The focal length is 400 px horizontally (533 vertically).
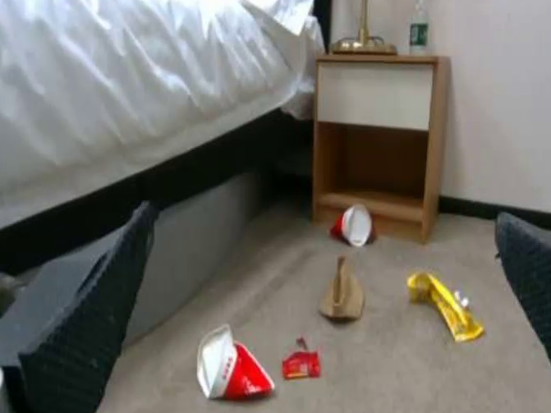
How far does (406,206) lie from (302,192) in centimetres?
48.0

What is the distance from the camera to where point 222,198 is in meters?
1.096

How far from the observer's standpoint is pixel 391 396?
66.2cm

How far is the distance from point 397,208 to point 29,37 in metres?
1.027

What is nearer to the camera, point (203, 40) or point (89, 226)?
point (89, 226)

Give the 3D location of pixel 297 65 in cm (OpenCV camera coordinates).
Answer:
(6.2, -28.7, 109.8)

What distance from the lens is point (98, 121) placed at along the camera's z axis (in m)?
0.652

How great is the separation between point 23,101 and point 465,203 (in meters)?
1.316

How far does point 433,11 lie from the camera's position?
1.311 meters

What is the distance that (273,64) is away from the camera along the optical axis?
3.435ft

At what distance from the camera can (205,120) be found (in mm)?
878

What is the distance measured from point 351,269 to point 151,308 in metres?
0.515

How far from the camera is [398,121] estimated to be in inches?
45.20

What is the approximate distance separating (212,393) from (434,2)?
1.162 metres

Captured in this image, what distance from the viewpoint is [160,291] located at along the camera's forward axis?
2.844 ft

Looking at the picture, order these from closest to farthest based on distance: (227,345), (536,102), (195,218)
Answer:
1. (227,345)
2. (195,218)
3. (536,102)

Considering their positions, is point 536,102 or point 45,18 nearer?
point 45,18

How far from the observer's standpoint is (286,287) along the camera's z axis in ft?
3.247

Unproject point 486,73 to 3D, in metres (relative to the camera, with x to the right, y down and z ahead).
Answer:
(0.686, -0.324, 1.270)

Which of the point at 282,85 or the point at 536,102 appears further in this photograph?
the point at 536,102

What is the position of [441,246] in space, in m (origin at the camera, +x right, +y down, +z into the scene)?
(0.500, 0.091, 1.173)

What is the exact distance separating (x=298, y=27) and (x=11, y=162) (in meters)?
0.681

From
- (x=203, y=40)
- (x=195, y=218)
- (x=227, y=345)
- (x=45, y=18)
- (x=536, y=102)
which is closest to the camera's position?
(x=45, y=18)
